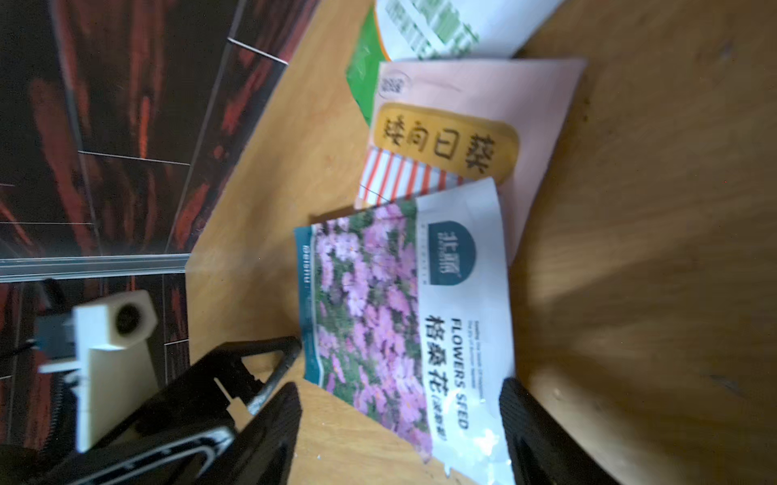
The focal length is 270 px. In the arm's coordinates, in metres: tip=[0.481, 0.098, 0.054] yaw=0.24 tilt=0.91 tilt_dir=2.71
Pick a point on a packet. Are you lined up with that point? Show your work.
Packet: pixel (406, 319)
Spot straight below the gripper: (443, 371)
Error right in the image ≈ -0.022 m
Error up in the image ≈ 0.017 m
Image right, in the arm's axes = (cos(yaw), sin(yaw)) = (cos(0.24), sin(0.24)) = (0.971, 0.238)
Image up, in the arm's axes = (-sin(yaw), cos(yaw)) = (-0.238, 0.971)
Move = error right · image right + error up · image up = -0.022 · (0.971, 0.238) + 0.017 · (-0.238, 0.971) = (-0.025, 0.011) m
New position = tip + move = (0.481, 0.098) + (-0.025, 0.011) = (0.456, 0.109) m
Distance to move = √((-0.025)² + 0.011²) = 0.027 m
Lined up (within 0.02 m)? 0.027 ≥ 0.02, so no
